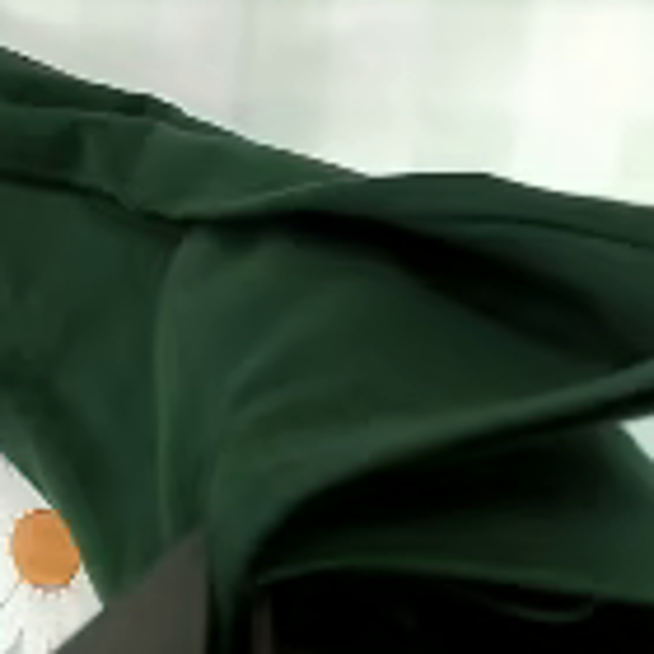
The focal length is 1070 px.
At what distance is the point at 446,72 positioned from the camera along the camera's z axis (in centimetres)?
43.4

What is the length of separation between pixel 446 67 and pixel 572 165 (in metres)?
0.063

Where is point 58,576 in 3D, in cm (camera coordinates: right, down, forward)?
(-12.8, 11.9, 49.9)

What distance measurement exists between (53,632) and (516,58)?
1.089ft

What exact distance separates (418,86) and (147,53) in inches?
4.86

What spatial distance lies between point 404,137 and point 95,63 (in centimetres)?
14.7

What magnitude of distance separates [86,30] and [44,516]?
22.7 centimetres

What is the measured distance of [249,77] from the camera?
45.9cm

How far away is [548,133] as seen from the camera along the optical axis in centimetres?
42.4

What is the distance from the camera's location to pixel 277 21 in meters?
0.453

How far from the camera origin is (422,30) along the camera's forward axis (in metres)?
0.436

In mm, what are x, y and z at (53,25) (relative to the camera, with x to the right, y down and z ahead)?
(-125, -138, 484)

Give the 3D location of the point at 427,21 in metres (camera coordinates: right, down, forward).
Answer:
(0.040, -0.122, 0.435)

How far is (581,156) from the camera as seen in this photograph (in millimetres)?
421

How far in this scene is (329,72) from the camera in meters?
0.449

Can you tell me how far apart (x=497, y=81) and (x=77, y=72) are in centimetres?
18.9

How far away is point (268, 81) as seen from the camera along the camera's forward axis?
456 mm

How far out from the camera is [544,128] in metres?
0.424
